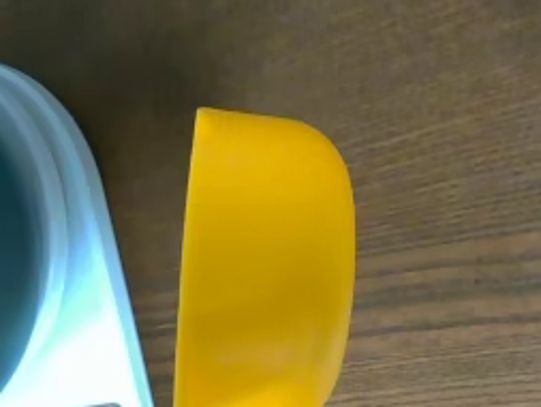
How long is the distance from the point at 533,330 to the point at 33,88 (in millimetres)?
212

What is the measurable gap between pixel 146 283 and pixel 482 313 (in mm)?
133

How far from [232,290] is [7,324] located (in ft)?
0.518

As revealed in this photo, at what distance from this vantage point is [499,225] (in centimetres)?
23.6

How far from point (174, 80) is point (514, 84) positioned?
12.7cm

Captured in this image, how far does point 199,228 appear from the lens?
11.2cm

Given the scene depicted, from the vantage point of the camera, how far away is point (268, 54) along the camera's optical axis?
26.8 cm

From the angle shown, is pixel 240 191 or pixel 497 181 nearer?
pixel 240 191

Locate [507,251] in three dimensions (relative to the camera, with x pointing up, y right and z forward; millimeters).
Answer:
(-16, 76, 235)

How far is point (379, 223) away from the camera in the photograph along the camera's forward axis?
0.823ft

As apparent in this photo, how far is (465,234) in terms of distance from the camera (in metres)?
0.240

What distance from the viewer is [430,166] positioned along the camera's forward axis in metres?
0.244

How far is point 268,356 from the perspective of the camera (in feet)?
0.376

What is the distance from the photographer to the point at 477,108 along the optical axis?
23.9 centimetres

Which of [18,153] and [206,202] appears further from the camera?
[18,153]

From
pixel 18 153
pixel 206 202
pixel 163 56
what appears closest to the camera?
pixel 206 202

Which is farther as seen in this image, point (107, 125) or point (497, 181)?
point (107, 125)

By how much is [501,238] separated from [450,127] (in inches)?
1.60

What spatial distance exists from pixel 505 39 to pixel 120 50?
0.150m

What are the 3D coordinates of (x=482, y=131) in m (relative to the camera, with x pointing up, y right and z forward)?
(0.023, 0.068, 0.238)

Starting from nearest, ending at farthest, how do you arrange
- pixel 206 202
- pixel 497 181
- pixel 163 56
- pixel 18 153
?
pixel 206 202 < pixel 497 181 < pixel 18 153 < pixel 163 56

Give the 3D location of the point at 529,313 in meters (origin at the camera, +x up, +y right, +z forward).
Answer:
(-0.036, 0.083, 0.232)

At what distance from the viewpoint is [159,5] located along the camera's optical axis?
0.287 metres
